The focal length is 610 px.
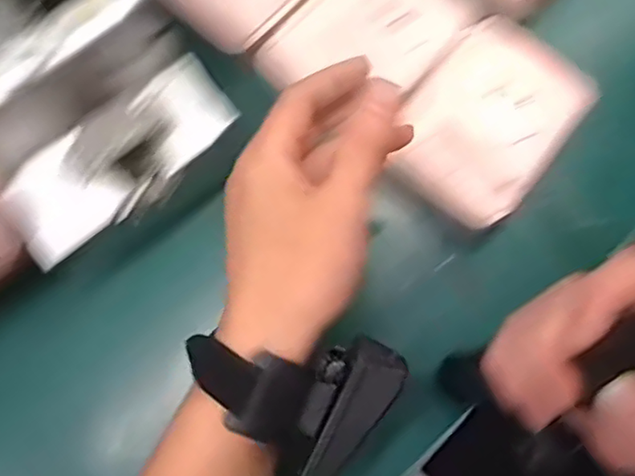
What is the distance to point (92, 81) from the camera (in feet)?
1.149

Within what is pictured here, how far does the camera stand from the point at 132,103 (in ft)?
1.177

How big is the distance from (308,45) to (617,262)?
257mm

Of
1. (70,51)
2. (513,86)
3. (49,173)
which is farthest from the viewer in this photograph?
(513,86)

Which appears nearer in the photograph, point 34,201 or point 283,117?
point 283,117

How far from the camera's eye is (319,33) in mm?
414

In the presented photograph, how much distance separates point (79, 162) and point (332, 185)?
167mm

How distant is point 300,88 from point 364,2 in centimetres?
15.5

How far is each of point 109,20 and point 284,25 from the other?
14.2 cm

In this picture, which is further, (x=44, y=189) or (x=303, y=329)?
(x=44, y=189)

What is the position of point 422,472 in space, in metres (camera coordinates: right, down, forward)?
(0.077, 0.170, 0.449)

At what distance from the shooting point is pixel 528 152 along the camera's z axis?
0.397 metres

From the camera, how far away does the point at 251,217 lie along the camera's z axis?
10.62 inches

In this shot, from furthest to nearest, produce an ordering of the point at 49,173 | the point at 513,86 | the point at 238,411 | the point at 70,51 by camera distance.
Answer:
the point at 513,86
the point at 49,173
the point at 70,51
the point at 238,411

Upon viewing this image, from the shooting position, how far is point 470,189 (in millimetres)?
397

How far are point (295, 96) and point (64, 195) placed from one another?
0.493ft

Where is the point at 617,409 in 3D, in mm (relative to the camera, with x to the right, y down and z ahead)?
(112, 64, 225)

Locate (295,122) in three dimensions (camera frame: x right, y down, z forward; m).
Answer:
(-0.010, -0.054, 0.282)

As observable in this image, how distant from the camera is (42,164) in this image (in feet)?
1.132

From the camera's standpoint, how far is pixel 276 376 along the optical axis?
258 millimetres

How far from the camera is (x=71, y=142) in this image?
0.349 m

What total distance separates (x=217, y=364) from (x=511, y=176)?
0.761 feet

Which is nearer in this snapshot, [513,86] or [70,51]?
[70,51]
